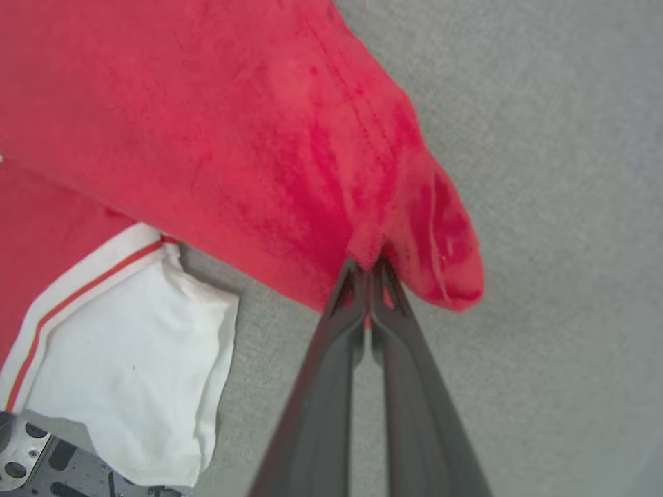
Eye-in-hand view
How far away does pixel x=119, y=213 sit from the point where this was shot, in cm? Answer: 18 centimeters
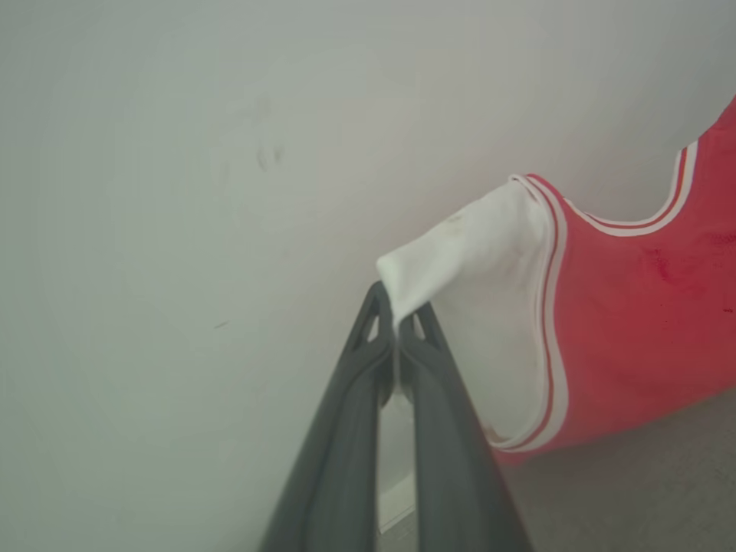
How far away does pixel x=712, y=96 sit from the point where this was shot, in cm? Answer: 31 centimeters
